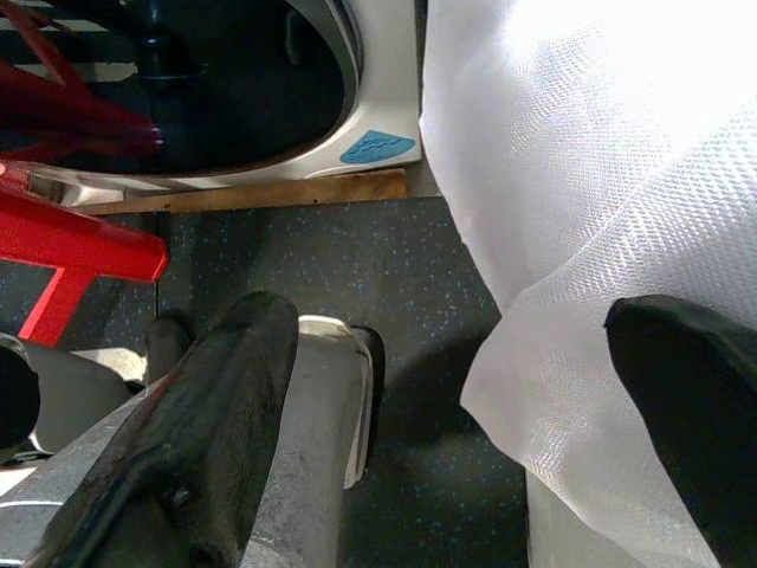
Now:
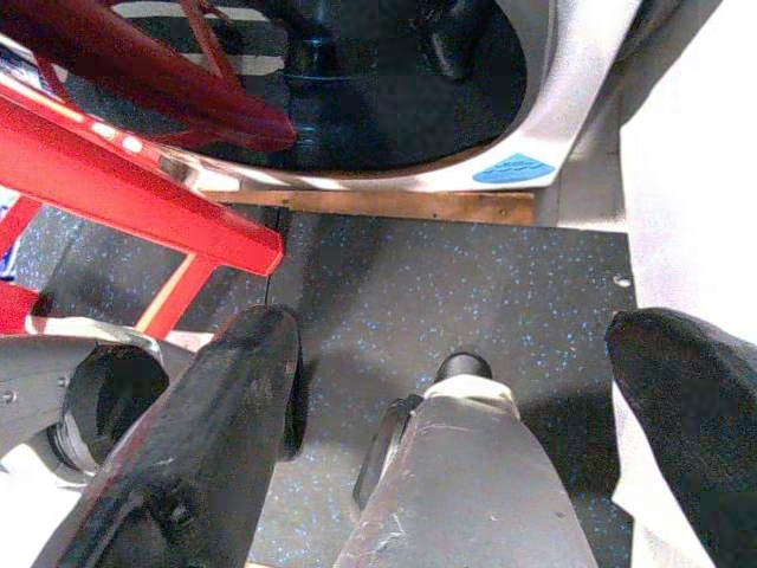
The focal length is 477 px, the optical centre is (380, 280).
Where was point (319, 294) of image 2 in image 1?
[209, 291]
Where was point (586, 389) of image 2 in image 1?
[468, 342]
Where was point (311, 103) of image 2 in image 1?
[171, 104]
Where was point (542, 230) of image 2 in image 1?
[410, 201]
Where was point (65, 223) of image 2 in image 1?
out of view
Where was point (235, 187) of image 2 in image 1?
[119, 198]
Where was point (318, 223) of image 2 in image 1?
[199, 222]
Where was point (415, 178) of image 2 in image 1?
[284, 166]
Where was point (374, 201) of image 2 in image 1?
[254, 195]
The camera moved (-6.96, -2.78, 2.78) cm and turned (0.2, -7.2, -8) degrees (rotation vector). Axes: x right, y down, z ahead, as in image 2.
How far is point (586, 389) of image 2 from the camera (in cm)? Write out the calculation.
Same point in image 1: (468, 342)
Lens distortion: small
Corrected for the turn = (468, 342) rotated by (-0.2, 7.2, 8) degrees = (522, 362)
Disparity in x = 522 − 586 = -64 px
Pixels from centre = 522 − 380 = 142 px
Depth = (focal length × move right − pixels from centre × move ahead) / disparity = (477 × (-6.96) − 142 × 2.78) / (-64) = (-3319.92 − 394.76) / (-64) = -3714.68 / (-64) = 58.0 cm
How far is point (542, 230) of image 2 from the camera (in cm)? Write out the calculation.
Same point in image 1: (410, 201)
Lens distortion: small
Corrected for the turn = (410, 201) rotated by (-0.2, 7.2, 8) degrees = (482, 211)
Disparity in x = 482 − 542 = -60 px
Pixels from centre = 482 − 380 = 102 px
Depth = (focal length × move right − pixels from centre × move ahead) / disparity = (477 × (-6.96) − 102 × 2.78) / (-60) = (-3319.92 − 283.56) / (-60) = -3603.48 / (-60) = 60.1 cm
